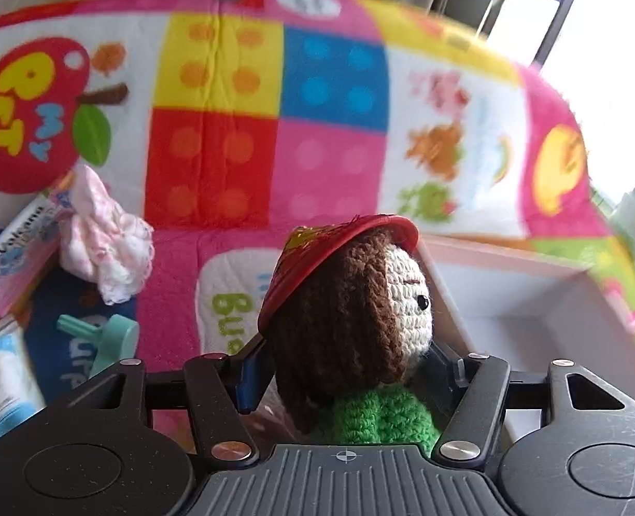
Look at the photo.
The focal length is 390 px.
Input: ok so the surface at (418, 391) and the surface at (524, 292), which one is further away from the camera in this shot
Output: My answer is the surface at (524, 292).
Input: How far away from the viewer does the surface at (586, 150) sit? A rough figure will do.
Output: The depth is 45 cm.
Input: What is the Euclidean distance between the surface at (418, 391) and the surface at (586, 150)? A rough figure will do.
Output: My estimate is 53 cm.
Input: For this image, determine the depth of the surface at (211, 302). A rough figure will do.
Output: About 23 cm.
